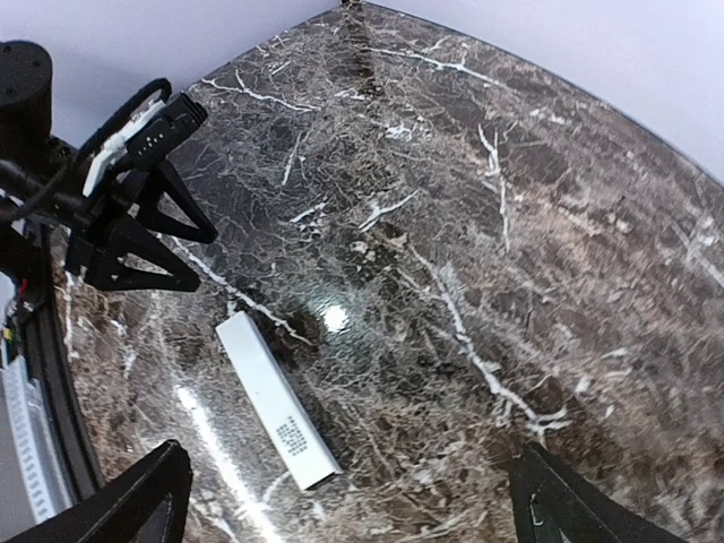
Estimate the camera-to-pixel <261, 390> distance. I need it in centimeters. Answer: I'd say 27.3 centimetres.
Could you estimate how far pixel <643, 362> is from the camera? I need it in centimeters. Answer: 24.6 centimetres, roughly.
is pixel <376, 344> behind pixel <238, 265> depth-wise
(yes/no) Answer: no
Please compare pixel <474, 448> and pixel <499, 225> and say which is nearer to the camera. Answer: Pixel <474, 448>.
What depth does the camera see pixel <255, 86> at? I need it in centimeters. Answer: 53.5 centimetres from the camera.
